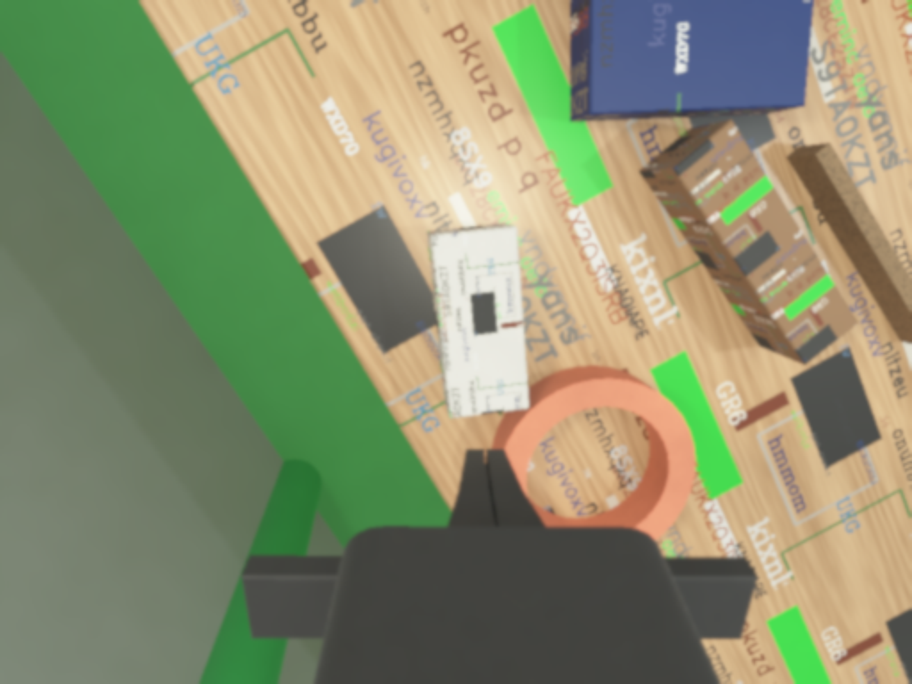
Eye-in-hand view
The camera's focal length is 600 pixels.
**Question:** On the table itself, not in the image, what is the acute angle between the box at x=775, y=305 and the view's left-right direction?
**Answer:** 50°

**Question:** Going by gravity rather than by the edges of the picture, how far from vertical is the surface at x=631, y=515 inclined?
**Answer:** 1°

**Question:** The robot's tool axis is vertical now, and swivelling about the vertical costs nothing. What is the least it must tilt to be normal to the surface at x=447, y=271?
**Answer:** 0°

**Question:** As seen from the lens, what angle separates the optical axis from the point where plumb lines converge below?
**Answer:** 15°

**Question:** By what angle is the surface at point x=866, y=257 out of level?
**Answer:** 89°

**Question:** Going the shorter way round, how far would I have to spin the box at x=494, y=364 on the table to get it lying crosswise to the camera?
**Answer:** 85°

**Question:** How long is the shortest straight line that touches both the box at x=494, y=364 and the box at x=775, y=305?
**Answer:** 2.8 inches

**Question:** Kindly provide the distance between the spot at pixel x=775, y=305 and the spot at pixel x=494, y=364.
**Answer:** 5.3 inches

